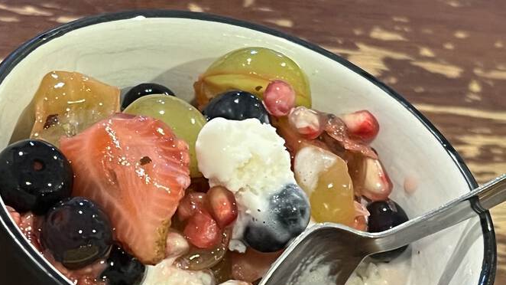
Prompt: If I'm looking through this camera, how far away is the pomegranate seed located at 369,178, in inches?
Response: 9.6 in

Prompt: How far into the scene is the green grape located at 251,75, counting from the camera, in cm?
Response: 24.2 cm

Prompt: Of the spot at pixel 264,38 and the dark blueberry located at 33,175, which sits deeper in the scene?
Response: the spot at pixel 264,38

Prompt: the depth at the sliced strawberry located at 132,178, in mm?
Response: 212 mm

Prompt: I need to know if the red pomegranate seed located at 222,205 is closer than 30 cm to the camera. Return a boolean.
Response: true

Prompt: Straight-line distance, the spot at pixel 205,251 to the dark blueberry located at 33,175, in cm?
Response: 3.9 cm

